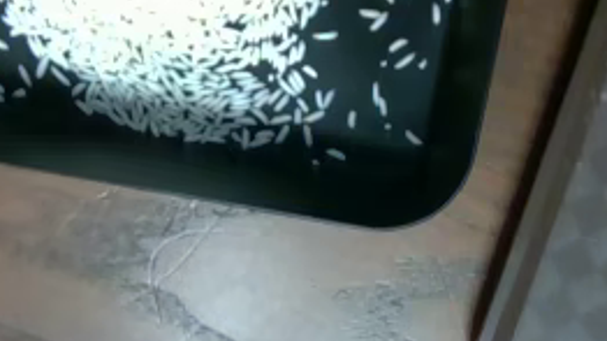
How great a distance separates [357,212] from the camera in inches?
9.16

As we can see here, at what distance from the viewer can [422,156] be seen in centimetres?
23.8

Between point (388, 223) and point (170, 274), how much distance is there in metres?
0.078

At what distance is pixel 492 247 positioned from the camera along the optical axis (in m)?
0.246

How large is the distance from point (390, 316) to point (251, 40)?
101 millimetres

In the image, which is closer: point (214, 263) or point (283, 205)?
point (283, 205)

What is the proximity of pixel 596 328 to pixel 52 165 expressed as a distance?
183 millimetres

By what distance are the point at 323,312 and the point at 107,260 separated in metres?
0.072

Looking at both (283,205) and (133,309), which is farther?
(133,309)

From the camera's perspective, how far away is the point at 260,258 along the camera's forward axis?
0.831 feet

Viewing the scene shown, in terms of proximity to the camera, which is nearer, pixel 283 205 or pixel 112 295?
pixel 283 205

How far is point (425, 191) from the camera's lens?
0.760ft

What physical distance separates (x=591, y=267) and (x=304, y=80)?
0.113 meters

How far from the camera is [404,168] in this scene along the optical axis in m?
0.241

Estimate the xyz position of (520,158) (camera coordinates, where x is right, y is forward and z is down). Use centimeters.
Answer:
(7.1, 24.1, -0.4)

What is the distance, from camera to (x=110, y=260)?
0.257 meters

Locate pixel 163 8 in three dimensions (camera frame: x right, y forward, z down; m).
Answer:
(-0.041, 0.238, -0.049)

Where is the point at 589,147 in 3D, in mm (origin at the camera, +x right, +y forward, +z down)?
(93, 235, -8)

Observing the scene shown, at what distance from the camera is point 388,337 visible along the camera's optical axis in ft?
0.836

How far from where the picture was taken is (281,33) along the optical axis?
0.237 m

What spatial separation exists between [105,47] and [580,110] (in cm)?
14.8
